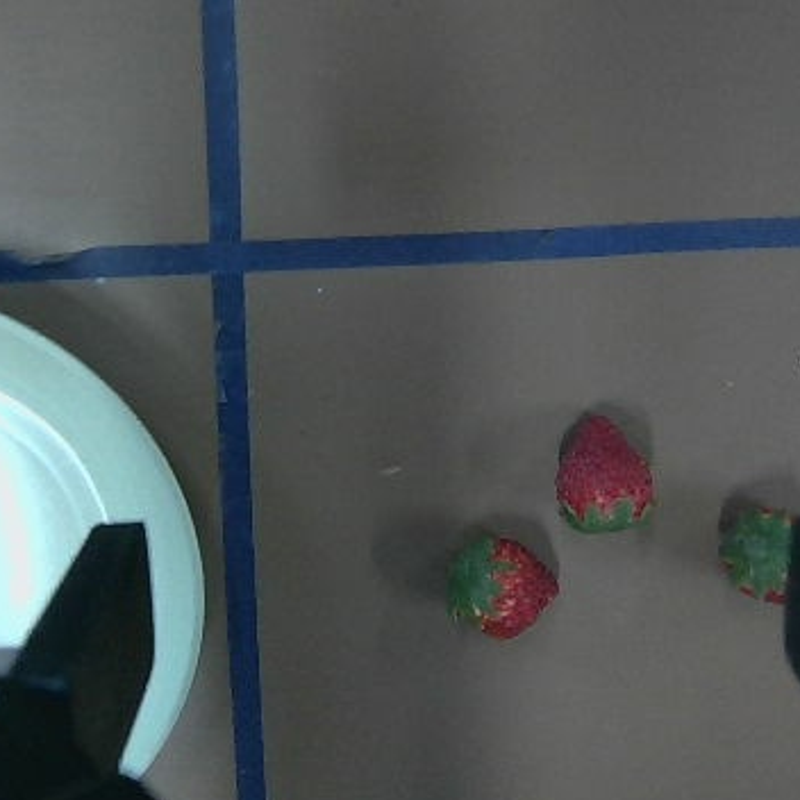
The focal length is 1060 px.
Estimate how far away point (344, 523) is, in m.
0.309
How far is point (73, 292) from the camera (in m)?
0.283
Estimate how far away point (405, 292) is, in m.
0.296
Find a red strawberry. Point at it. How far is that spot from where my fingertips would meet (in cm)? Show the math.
Where the fingertips would meet: at (467, 544), depth ≈ 15.9 cm
Red strawberry: at (501, 585), depth ≈ 30.8 cm
Forward = object depth - fingertip depth = 30.8 - 15.9 = 14.9 cm
Right of the fingertips ≈ 2.1 cm
Down from the fingertips ≈ 4.8 cm
Distance = sqrt(forward^2 + right^2 + down^2) = sqrt(14.9^2 + 2.1^2 + 4.8^2) = 15.8 cm
